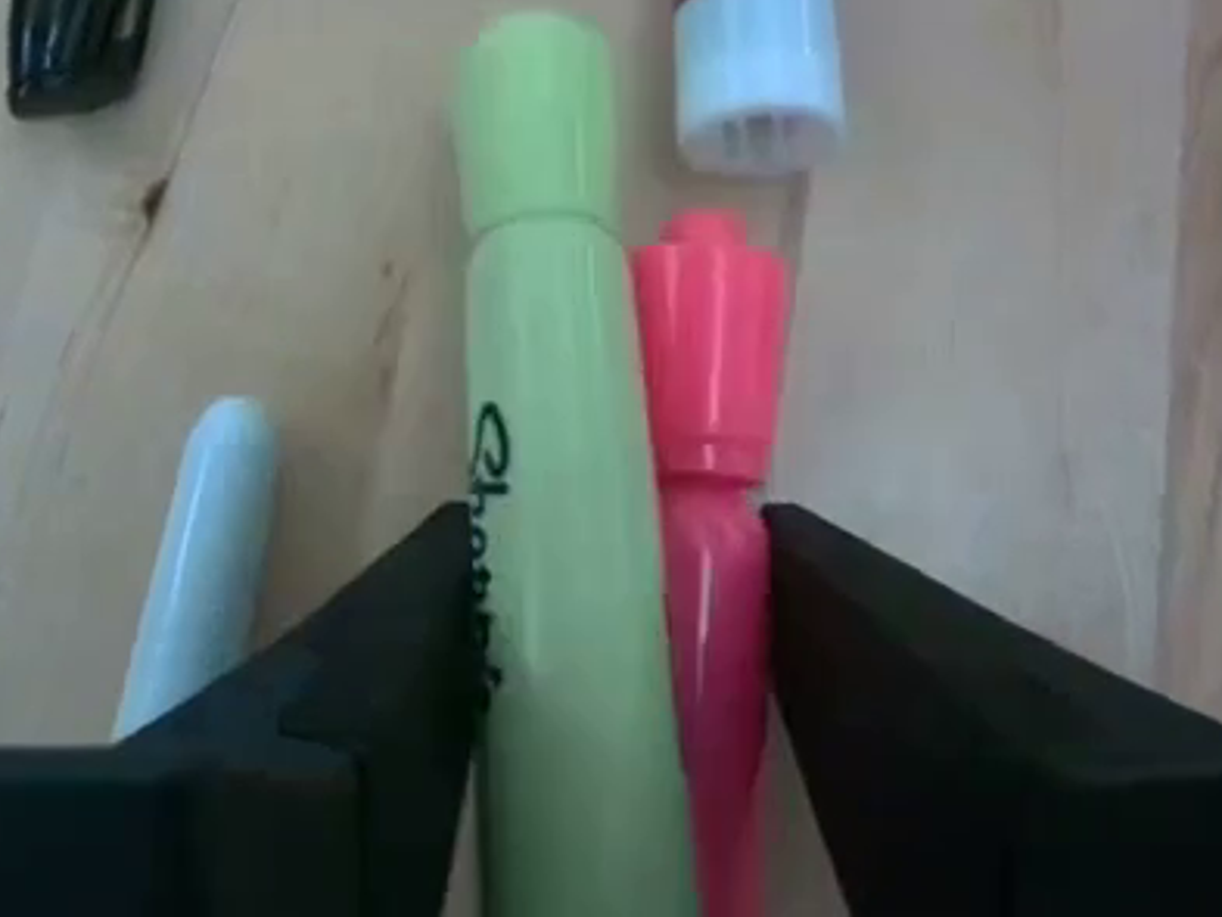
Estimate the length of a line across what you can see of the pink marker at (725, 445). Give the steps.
Physical size ~ 5.8 cm
Opposite edges: (703, 214), (761, 808)
Size in pixels = sqrt((761 - 703)**2 + (808 - 214)**2) = 597 px
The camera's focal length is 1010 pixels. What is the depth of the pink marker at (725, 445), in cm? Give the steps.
Depth = focal length * physical size / size in pixels = 1010 * 5.8 / 597 = 9.8 cm
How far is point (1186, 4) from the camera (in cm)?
12.4
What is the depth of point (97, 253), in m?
0.118
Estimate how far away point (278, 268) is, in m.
0.117
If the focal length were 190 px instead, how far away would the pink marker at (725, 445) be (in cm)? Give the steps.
Depth = focal length * physical size / size in pixels = 190 * 5.8 / 597 = 1.8 cm
